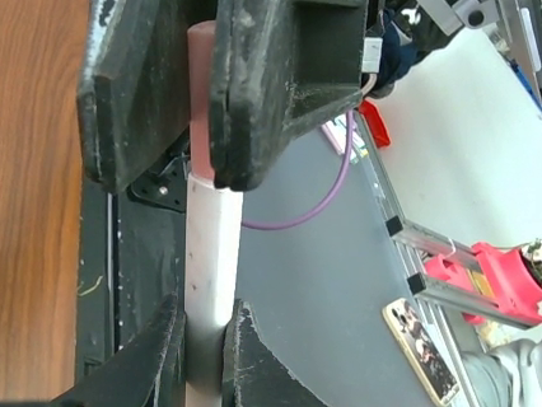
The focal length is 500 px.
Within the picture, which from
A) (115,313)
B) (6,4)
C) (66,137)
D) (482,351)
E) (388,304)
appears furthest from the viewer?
(482,351)

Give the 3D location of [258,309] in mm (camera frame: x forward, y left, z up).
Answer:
(537, 14, -116)

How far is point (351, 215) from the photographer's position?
815 millimetres

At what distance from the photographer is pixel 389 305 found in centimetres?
71.6

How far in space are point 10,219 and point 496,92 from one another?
265.4 centimetres

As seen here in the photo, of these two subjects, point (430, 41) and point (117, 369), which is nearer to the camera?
point (117, 369)

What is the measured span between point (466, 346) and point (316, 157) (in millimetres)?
459

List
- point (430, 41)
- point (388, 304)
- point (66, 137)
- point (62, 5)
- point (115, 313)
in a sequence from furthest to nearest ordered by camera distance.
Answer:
point (430, 41), point (388, 304), point (62, 5), point (66, 137), point (115, 313)

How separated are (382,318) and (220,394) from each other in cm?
61.2

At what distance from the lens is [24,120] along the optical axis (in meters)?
0.464

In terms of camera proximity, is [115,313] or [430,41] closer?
[115,313]

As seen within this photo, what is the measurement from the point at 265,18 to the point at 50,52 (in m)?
0.546

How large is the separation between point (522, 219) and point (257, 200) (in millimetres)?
2014

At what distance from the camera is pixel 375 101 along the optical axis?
319.2 cm

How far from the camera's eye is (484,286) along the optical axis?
98.4cm

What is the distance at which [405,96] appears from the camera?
302.6 cm

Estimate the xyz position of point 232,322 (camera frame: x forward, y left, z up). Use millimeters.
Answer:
(115, 9, -28)

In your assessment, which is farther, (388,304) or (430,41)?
(430,41)

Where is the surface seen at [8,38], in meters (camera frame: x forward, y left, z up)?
(0.509, 0.278, 0.175)

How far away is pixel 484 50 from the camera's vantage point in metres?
2.745

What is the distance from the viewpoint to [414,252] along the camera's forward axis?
2.944ft

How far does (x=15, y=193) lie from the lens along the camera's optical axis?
41.2cm

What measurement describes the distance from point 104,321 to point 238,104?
374mm
